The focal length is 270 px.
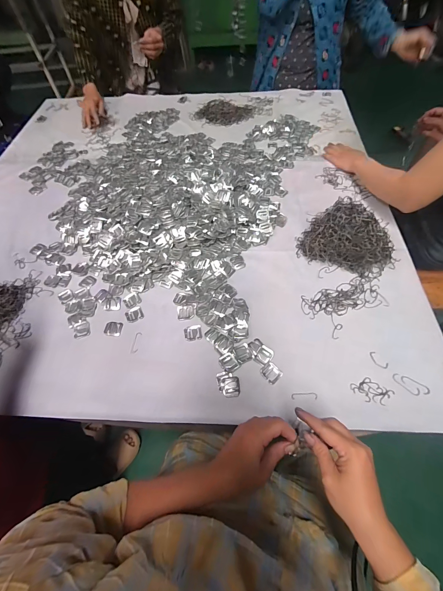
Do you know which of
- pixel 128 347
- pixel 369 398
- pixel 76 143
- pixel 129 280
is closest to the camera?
pixel 369 398

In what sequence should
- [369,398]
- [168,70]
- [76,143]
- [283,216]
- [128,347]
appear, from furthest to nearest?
[168,70] → [76,143] → [283,216] → [128,347] → [369,398]

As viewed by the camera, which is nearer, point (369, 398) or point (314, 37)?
point (369, 398)

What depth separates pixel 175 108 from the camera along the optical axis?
3.353 ft

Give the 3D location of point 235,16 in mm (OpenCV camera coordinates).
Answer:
(72, -1435, 1380)

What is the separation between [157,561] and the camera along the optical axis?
9.07 inches

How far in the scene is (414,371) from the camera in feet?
1.60

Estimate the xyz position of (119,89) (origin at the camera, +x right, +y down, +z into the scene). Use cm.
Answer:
(-45.9, -92.9, 121.1)

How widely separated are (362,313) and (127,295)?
1.653 ft

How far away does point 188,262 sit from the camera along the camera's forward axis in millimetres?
620

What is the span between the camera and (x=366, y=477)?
294 mm

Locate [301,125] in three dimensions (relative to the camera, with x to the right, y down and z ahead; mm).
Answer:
(275, -578, 916)

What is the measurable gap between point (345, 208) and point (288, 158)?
369 millimetres

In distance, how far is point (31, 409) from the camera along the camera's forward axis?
477 millimetres

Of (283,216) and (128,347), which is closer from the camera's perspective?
(128,347)

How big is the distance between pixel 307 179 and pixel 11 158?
3.216 feet

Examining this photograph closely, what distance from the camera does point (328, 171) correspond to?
79.6cm

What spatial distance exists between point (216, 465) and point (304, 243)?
0.48 m

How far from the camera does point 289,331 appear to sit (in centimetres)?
54.2

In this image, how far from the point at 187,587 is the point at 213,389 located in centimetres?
28.0

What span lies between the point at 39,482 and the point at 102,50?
1.49 m

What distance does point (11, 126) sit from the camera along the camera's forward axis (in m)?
1.08

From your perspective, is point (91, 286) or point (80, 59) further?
point (80, 59)
